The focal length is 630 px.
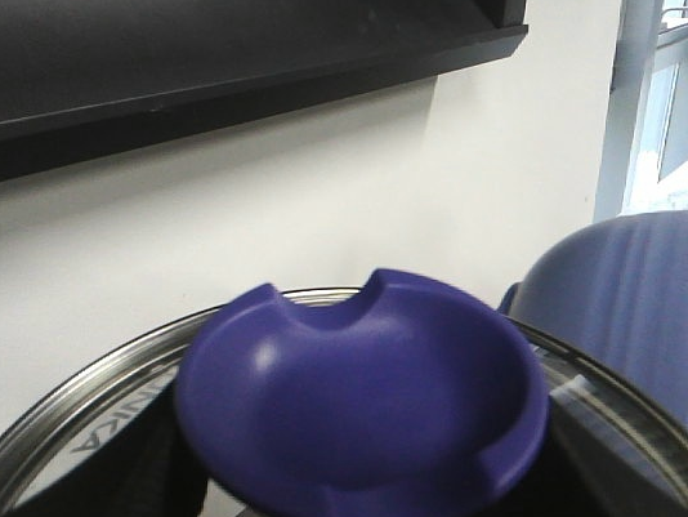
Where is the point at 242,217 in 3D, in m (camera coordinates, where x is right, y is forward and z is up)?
(-0.065, 0.407, 0.026)

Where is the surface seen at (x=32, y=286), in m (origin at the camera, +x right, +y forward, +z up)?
(-0.152, 0.318, -0.014)

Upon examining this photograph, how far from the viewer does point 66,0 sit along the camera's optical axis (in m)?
0.255

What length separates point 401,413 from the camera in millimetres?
112

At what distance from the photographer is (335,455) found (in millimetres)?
106

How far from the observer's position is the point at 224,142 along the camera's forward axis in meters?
0.381

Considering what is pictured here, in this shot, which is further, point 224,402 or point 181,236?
point 181,236

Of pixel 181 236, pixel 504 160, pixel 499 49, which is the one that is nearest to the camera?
pixel 181 236

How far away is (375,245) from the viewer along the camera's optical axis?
0.522 meters

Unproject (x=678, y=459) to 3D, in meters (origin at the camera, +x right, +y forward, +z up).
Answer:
(0.075, 0.144, -0.045)

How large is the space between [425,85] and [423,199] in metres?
0.099

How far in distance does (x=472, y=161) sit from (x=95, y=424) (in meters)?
0.545

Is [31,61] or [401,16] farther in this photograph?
[401,16]

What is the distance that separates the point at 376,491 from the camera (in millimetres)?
93

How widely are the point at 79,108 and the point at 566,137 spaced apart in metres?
0.622

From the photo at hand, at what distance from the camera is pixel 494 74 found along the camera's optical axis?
1.914 feet

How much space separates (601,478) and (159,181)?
30.7 cm

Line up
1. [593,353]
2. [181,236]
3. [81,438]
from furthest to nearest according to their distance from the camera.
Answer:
[181,236]
[593,353]
[81,438]

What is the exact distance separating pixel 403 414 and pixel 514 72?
0.562 meters

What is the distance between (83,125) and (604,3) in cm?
66.3

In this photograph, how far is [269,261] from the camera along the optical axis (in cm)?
43.5

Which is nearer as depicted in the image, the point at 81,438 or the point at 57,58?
the point at 81,438

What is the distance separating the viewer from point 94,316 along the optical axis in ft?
1.138
